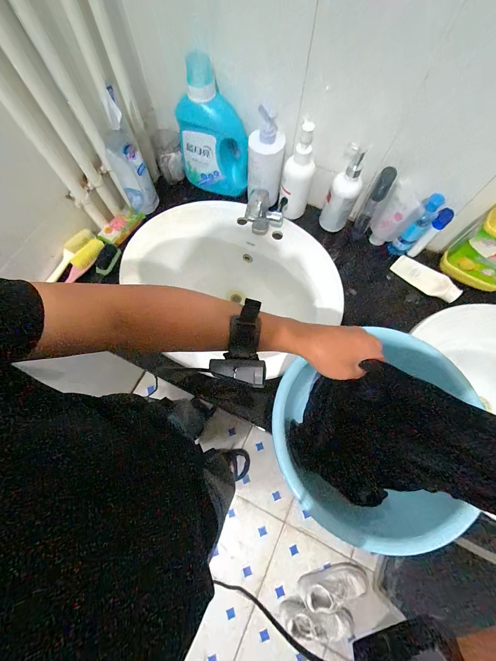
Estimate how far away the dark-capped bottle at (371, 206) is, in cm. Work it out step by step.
Opposite edges: (392, 166), (353, 239)
Real size ≈ 18.9 cm
Size in the image = √((392 - 353)² + (239 - 166)²) = 83 px
Focal length ≈ 270 px
Distance from the camera = focal length · real size / size in the image = 270 · 18.9 / 83 = 61.5 cm
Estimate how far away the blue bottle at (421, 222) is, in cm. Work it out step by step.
Opposite edges: (442, 194), (392, 255)
Real size ≈ 17.7 cm
Size in the image = √((442 - 392)² + (255 - 194)²) = 79 px
Distance from the camera = focal length · real size / size in the image = 270 · 17.7 / 79 = 60.5 cm
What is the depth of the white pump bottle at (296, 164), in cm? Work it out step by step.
Opposite edges: (310, 121), (287, 219)
Real size ≈ 22.5 cm
Size in the image = √((310 - 287)² + (219 - 121)²) = 101 px
Distance from the camera = focal length · real size / size in the image = 270 · 22.5 / 101 = 60.1 cm
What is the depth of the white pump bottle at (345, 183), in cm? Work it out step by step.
Opposite edges: (360, 149), (326, 231)
Real size ≈ 20.3 cm
Size in the image = √((360 - 326)² + (231 - 149)²) = 89 px
Distance from the camera = focal length · real size / size in the image = 270 · 20.3 / 89 = 61.6 cm
